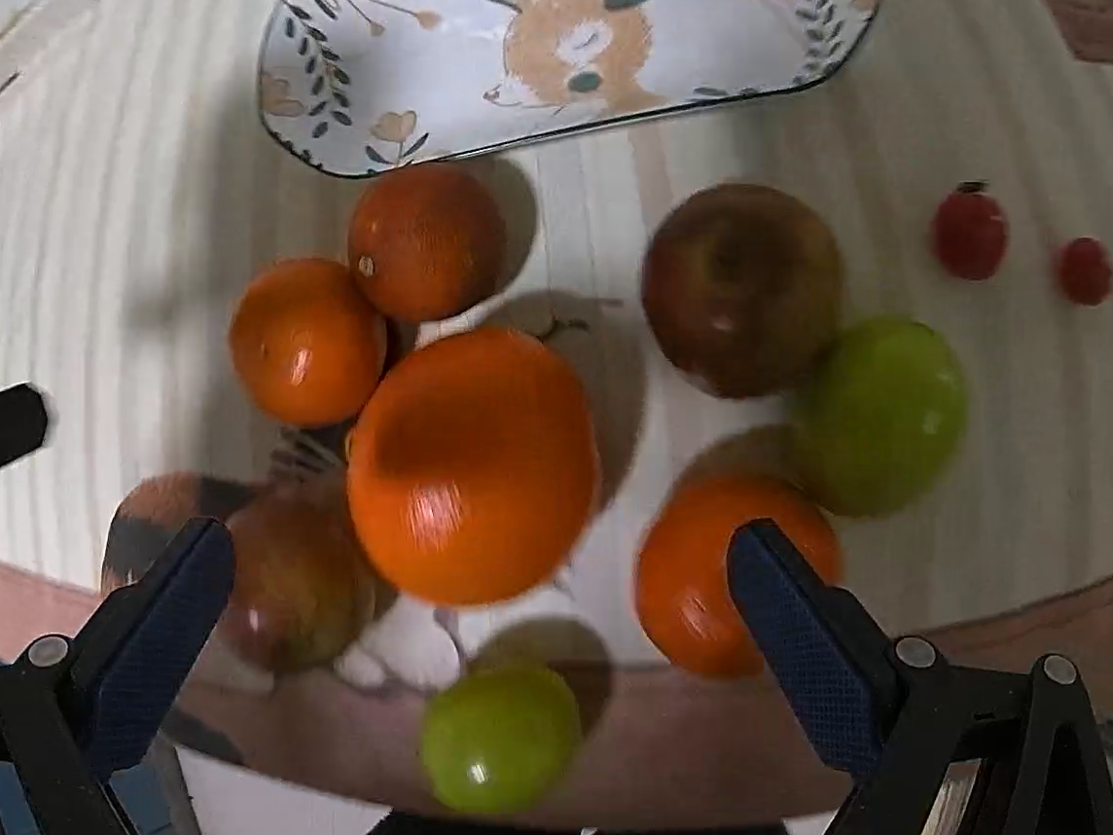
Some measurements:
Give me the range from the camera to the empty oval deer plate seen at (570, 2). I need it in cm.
Roughly 22.4 cm
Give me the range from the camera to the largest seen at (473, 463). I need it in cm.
Roughly 15.2 cm
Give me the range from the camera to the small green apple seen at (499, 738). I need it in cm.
Roughly 16.2 cm
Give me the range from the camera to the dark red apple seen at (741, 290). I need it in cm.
Roughly 14.4 cm
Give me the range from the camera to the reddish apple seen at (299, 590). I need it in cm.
Roughly 18.3 cm
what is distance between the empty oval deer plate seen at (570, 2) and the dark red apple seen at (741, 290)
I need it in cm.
Roughly 15.8 cm
